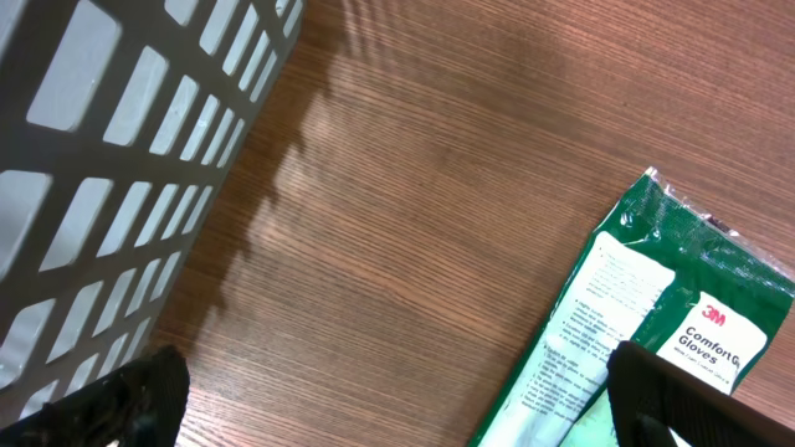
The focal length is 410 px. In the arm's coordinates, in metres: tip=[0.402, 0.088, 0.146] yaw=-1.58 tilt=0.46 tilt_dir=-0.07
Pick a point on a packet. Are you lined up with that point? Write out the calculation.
Packet: at (675, 287)
Going straight down, the gripper lands at: (390, 279)
Offset right in the picture ≈ 0.173 m
Offset up in the picture ≈ -0.002 m
Picture right, in the arm's axes = (cos(yaw), sin(yaw)) = (cos(-1.58), sin(-1.58)) = (-0.009, -1.000)
Picture up, in the arm's axes = (-sin(yaw), cos(yaw)) = (1.000, -0.009)
Move = offset right · picture right + offset up · picture up = 0.173 · (-0.009, -1.000) + (-0.002) · (1.000, -0.009) = (-0.004, -0.173) m
Goal = tip + move = (0.402, 0.088) + (-0.004, -0.173) = (0.398, -0.085) m
Distance to move = √((-0.004)² + (-0.173)²) = 0.173 m
Lined up (within 0.02 m)? 0.173 ≥ 0.02, so no
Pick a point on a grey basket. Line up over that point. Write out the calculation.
Grey basket: at (137, 78)
Going straight down, the gripper lands at: (390, 279)
Offset right in the picture ≈ -0.068 m
Offset up in the picture ≈ 0.070 m
Picture right, in the arm's axes = (cos(yaw), sin(yaw)) = (cos(-1.58), sin(-1.58)) = (-0.009, -1.000)
Picture up, in the arm's axes = (-sin(yaw), cos(yaw)) = (1.000, -0.009)
Move = offset right · picture right + offset up · picture up = -0.068 · (-0.009, -1.000) + 0.070 · (1.000, -0.009) = (0.071, 0.067) m
Goal = tip + move = (0.402, 0.088) + (0.071, 0.067) = (0.473, 0.155) m
Distance to move = √(0.071² + 0.067²) = 0.098 m
Lined up before the move (within 0.02 m)? 0.098 ≥ 0.02, so no
